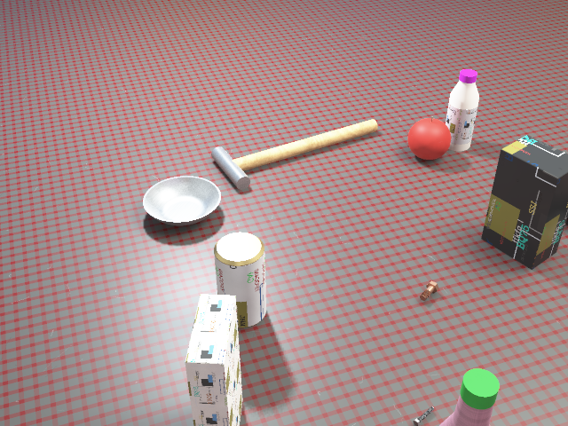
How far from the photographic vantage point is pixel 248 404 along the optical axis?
0.84 metres

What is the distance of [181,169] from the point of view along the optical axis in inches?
49.27

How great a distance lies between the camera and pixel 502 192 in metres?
1.02

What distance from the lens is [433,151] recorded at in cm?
123.4

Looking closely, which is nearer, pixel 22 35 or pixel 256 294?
pixel 256 294

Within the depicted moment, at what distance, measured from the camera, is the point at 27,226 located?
3.684 ft

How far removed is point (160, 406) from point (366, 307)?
12.46 inches

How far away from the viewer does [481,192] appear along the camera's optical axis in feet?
3.91

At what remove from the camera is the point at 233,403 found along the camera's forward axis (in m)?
0.76

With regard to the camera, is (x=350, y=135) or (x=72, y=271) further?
(x=350, y=135)

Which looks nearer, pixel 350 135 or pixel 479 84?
pixel 350 135

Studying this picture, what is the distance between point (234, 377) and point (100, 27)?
127.6 cm

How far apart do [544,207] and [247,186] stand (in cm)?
49.2

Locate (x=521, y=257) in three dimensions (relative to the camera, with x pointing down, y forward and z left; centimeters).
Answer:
(6.8, 104.0, -35.9)

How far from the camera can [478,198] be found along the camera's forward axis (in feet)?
3.87

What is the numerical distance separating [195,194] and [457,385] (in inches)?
21.36

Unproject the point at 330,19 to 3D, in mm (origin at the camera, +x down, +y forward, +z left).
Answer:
(-509, 1807, -122)

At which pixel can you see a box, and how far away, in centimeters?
(528, 201), 98.7 centimeters

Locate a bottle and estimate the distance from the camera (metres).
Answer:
[462, 110], 1.244 metres
